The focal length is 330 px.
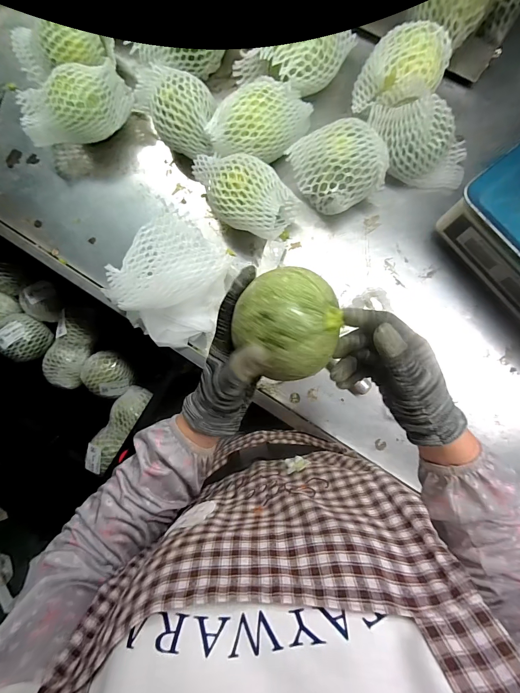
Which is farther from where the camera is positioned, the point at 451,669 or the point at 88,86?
the point at 88,86

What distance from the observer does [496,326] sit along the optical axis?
0.520m

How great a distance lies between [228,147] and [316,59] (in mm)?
181

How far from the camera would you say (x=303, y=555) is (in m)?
0.204

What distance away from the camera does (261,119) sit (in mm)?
490

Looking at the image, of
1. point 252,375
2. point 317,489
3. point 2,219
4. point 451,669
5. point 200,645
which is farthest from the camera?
point 2,219

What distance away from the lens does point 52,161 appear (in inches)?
24.19

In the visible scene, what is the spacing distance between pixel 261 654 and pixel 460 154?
68.4 cm

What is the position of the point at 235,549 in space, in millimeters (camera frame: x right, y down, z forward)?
(-16, 131, 213)

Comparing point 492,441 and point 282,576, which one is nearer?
point 282,576

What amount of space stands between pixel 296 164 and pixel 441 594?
52.1 centimetres

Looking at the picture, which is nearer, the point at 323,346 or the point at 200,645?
the point at 200,645

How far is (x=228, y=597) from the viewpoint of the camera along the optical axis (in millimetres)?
179

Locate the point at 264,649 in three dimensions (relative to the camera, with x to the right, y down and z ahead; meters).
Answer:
(0.002, 0.153, 0.166)

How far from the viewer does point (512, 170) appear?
0.429 metres

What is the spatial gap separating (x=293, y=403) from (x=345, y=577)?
1.153ft

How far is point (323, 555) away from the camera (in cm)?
20.0

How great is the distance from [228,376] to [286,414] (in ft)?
0.936

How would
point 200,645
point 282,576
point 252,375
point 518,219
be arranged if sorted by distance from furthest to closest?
point 518,219 → point 252,375 → point 282,576 → point 200,645

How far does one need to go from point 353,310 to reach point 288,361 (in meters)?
0.087

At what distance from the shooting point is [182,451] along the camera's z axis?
30.4 cm

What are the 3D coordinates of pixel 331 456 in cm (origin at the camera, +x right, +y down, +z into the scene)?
(8.0, 12.2, 36.6)

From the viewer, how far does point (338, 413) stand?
53.2 cm
